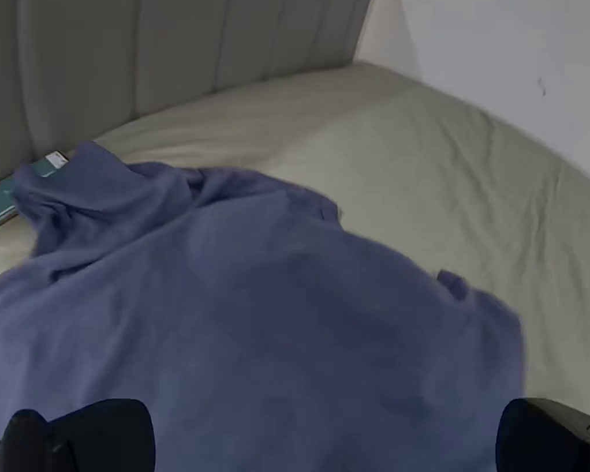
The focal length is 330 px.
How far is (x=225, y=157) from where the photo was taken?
361 mm

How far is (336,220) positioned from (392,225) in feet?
0.20

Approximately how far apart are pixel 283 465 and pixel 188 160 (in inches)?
12.04

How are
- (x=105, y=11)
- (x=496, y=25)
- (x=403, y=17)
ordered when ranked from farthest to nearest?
(x=403, y=17), (x=496, y=25), (x=105, y=11)

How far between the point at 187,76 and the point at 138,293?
1.291ft

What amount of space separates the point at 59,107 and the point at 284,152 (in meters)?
0.29

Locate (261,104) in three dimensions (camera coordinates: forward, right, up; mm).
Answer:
(488, -54, 205)

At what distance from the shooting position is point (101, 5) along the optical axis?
0.924 feet

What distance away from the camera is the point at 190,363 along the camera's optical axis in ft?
0.61

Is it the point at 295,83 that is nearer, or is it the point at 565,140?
the point at 295,83

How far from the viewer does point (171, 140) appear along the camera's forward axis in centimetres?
37.1

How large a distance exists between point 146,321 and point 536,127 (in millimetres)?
1101

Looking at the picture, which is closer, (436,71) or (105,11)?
(105,11)

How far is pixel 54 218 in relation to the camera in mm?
240

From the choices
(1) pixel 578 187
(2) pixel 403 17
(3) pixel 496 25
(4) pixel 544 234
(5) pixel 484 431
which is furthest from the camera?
(2) pixel 403 17

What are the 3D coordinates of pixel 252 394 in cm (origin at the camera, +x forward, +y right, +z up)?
(17.6, -2.6, -9.2)

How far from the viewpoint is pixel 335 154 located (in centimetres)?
40.8

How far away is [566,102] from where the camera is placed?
700 millimetres

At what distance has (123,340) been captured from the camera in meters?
0.18

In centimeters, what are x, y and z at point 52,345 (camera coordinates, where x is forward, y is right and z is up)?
(17.1, -16.2, -6.9)

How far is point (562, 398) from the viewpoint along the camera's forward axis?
0.20 metres

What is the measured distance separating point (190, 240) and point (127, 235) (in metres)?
0.05

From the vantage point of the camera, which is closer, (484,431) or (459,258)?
(484,431)
